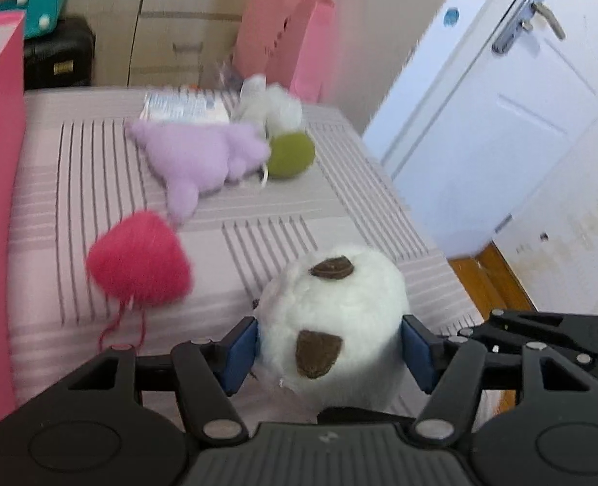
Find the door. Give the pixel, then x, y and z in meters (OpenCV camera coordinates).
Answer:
(516, 101), at (0.526, -0.348, 0.717)

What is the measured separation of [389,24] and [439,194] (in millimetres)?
527

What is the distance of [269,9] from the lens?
2.409 ft

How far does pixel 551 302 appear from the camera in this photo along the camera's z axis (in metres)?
1.226

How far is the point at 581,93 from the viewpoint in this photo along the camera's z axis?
0.768 metres

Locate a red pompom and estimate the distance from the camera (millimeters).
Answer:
(140,258), 190 millimeters

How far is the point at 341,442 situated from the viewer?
55 mm

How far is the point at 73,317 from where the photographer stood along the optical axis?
7.23 inches

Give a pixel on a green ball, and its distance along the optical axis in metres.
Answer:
(291, 154), 0.318 metres

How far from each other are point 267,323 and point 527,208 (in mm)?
1495

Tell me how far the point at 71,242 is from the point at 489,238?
158.0 centimetres

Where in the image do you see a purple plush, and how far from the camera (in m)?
(198, 157), 0.265 m

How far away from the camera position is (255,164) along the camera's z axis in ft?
0.987

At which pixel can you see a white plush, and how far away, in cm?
(274, 106), 33.3 cm

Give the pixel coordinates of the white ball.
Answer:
(337, 319)

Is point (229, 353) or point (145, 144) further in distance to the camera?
point (145, 144)

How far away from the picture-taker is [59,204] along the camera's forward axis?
22.3 centimetres

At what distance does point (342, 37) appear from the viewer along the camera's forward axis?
2.186ft

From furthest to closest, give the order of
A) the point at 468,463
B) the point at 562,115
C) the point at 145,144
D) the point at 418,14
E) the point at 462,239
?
the point at 462,239
the point at 562,115
the point at 418,14
the point at 145,144
the point at 468,463

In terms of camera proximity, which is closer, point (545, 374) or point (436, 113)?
point (545, 374)

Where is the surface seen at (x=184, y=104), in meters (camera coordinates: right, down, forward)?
(-0.111, -0.131, 0.316)

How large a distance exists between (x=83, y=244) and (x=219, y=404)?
0.655ft

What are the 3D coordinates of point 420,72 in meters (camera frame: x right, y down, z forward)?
(0.216, -0.309, 0.574)
